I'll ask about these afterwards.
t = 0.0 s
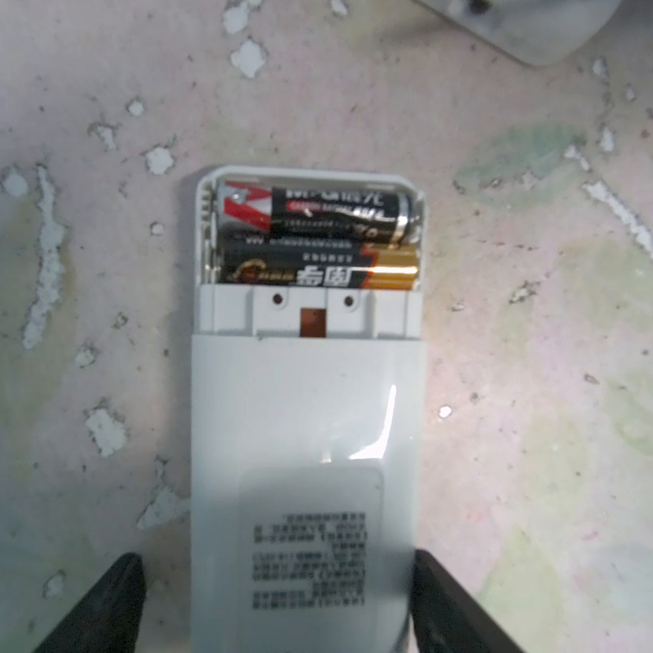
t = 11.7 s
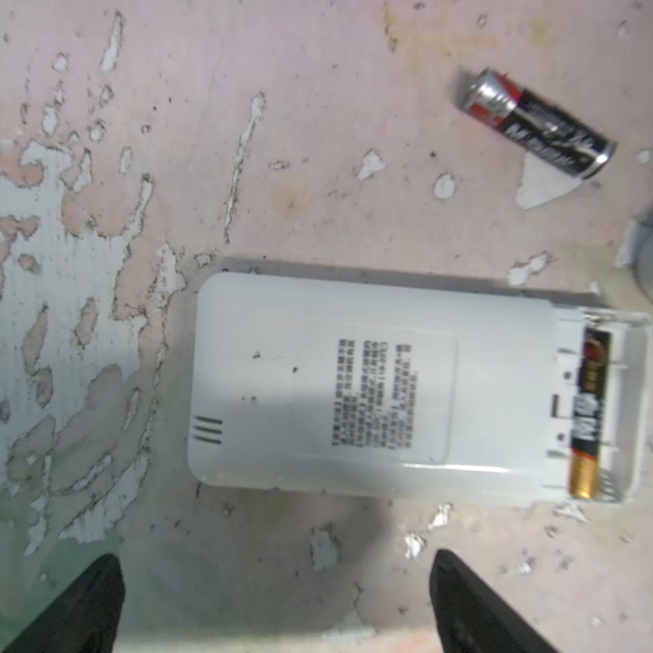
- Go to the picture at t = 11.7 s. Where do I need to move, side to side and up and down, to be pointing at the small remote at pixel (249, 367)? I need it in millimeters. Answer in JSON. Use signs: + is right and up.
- {"right_mm": -5, "up_mm": 43}
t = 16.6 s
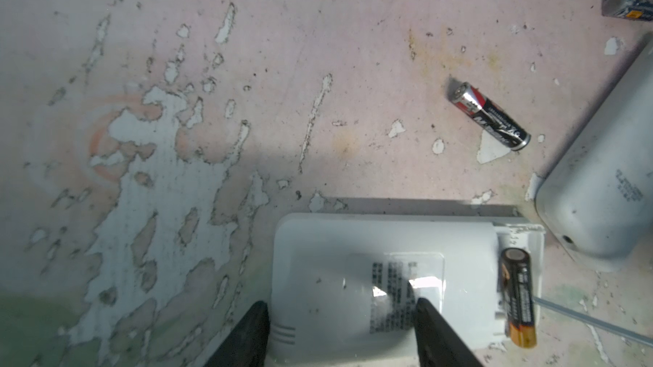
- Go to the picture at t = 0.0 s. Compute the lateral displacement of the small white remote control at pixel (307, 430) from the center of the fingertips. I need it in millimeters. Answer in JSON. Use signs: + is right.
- {"right_mm": 8}
